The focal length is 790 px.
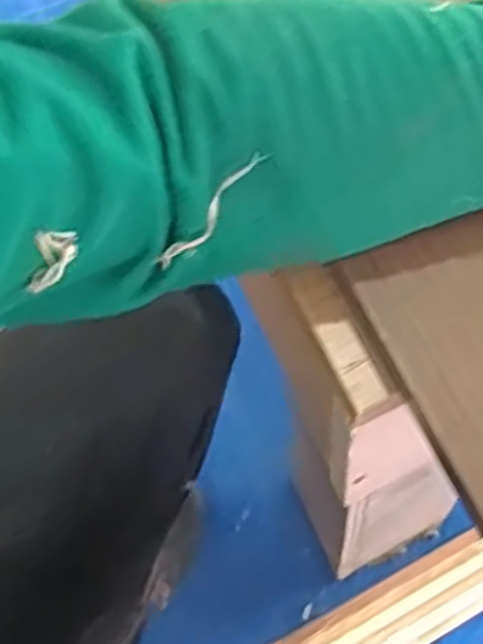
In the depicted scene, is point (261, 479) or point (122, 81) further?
point (261, 479)

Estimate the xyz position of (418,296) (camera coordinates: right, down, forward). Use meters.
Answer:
(0.075, -0.011, 0.332)

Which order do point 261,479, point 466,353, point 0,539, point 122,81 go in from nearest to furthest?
point 122,81 → point 466,353 → point 0,539 → point 261,479

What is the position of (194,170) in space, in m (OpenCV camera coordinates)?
(-0.017, -0.055, 0.286)

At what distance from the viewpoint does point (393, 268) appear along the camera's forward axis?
336mm

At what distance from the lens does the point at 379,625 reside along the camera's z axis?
277 millimetres

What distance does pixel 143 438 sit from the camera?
0.547 m

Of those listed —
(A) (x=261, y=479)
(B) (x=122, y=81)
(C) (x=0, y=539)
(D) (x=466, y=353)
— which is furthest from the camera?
(A) (x=261, y=479)

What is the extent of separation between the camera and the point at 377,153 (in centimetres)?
29.4

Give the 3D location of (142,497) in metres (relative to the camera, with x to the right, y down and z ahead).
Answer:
(-0.063, 0.112, 0.571)

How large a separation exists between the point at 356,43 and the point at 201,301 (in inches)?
10.75

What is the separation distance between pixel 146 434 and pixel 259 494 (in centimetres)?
44.0

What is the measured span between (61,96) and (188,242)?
7.2 centimetres

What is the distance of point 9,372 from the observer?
54.5 centimetres

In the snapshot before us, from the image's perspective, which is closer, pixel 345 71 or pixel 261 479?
pixel 345 71

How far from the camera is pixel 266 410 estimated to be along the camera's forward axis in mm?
957

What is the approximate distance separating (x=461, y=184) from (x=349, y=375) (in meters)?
0.093

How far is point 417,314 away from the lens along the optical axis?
32.9 cm

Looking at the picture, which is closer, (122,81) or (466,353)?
(122,81)

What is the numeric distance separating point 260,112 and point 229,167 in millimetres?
24

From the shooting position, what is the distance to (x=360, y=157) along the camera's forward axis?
0.968ft

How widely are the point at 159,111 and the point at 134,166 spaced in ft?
0.077

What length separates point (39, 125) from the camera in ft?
0.807
